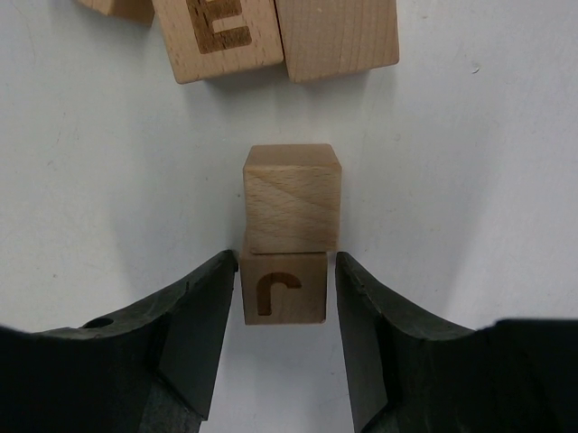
1. Along the viewing direction, how far away is the letter-marked block near (285, 288), in inches? Just the number.
5
2. Tell me the distance from the camera to the E-marked block near (217, 31). Use inches. Just the number.
4
3. Which one is closer to the lens, the plain block near (292, 204) or the surface at (410, 224), in this image?
plain block near (292, 204)
4. Which lies at the greater depth: the surface at (549, 175) or the surface at (256, 390)?
surface at (256, 390)
5. In terms of distance to the camera, which is greater: the surface at (421, 290) or the surface at (524, 176)?
surface at (421, 290)
6. In this image, which is closer: the surface at (64, 197) or the surface at (300, 57)?
surface at (300, 57)
